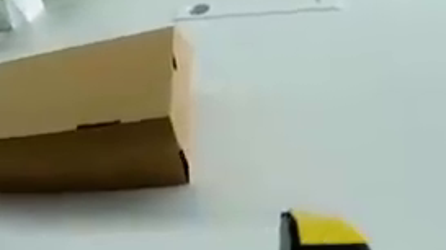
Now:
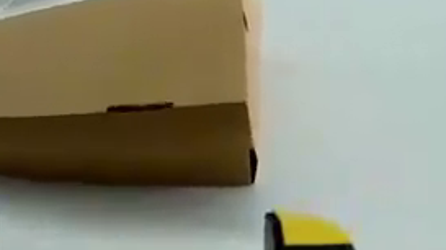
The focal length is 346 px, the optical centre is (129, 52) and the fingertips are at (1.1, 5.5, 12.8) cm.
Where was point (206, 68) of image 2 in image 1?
[144, 96]
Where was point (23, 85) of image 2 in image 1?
[12, 116]
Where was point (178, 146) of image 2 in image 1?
[126, 154]
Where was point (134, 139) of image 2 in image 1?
[91, 152]
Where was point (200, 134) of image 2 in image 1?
[140, 145]
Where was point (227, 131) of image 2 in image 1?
[160, 141]
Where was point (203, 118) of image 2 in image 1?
[142, 131]
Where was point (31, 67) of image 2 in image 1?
[17, 103]
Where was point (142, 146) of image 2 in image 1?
[100, 155]
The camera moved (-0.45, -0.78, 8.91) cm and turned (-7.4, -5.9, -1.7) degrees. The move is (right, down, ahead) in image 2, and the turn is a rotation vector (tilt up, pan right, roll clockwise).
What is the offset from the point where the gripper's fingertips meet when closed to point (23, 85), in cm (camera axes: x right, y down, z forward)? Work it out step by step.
Same point in image 1: (12, 116)
Lens distortion: too large to triangulate
Depth ≈ 25.4 cm
Right of the camera ≈ -8.0 cm
Down from the camera ≈ 2.5 cm
From the fingertips = (right, down, depth) - fingertips = (-8.0, 2.5, 25.4) - (1.1, 5.5, 12.8) = (-9.1, -3.0, 12.6) cm
Between the fingers? no
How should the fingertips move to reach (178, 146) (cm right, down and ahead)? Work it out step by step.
Same point in image 1: (126, 154)
Lens distortion: small
Without the rotation = (126, 154) rotated by (7.4, 5.9, 1.7) degrees = (159, 108)
Shift in y = 108 - 146 = -38 px
Pixels from centre = 108 - 52 = 56 px
Depth = (focal length · move down - pixels from centre · move ahead) / shift = (346 · (-0.78) - 56 · 8.91) / (-38) = (-269.88 - 498.96) / (-38) = -768.84 / (-38) = 20.2 cm
Right of the camera ≈ 3.0 cm
Down from the camera ≈ 5.7 cm
From the fingertips = (right, down, depth) - fingertips = (3.0, 5.7, 20.2) - (1.1, 5.5, 12.8) = (1.9, 0.2, 7.4) cm
Between the fingers? no
